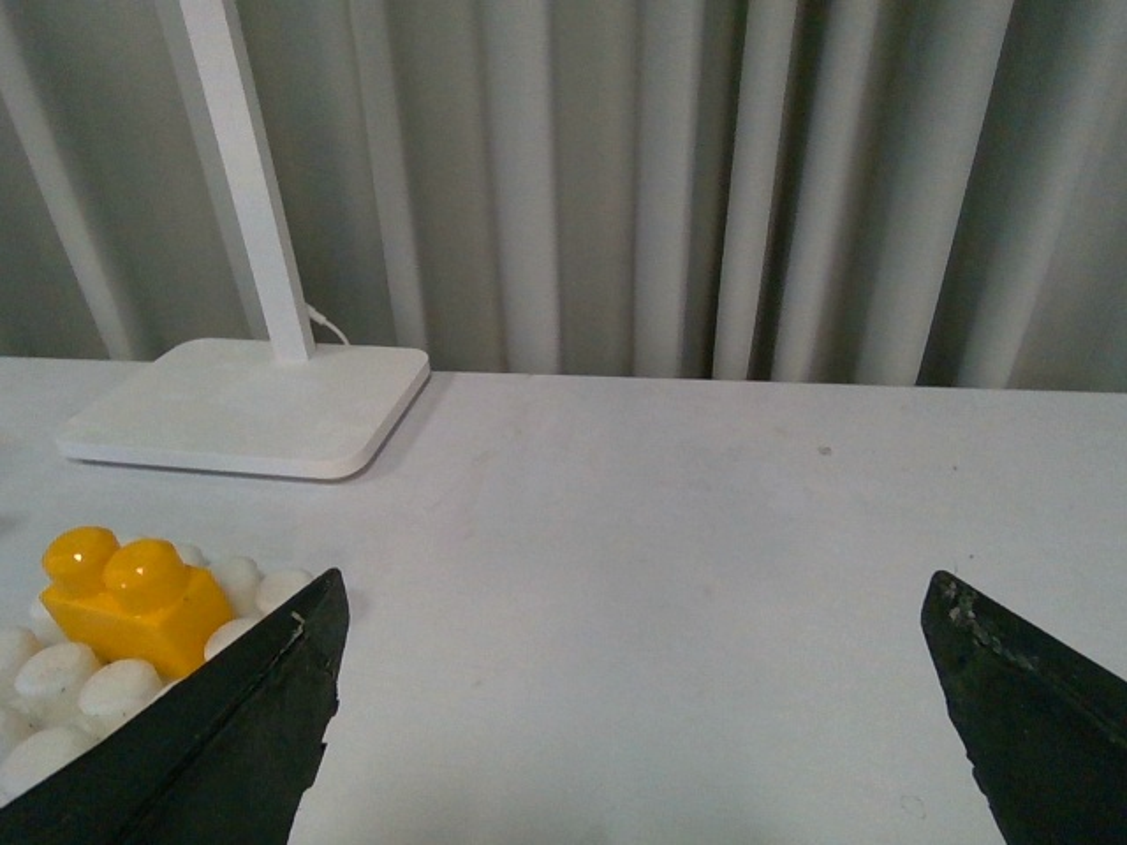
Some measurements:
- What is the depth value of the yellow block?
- 249 mm
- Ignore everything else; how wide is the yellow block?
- 67 mm
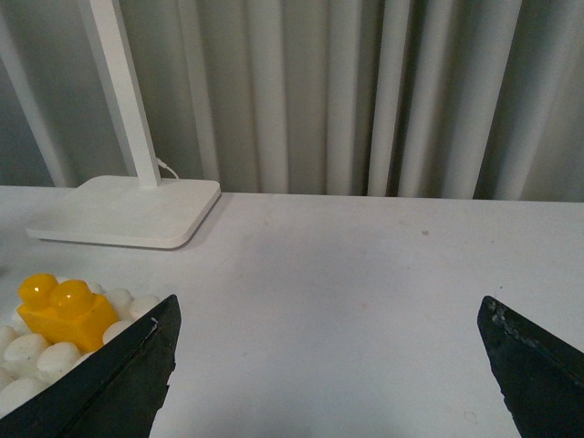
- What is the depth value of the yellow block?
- 248 mm
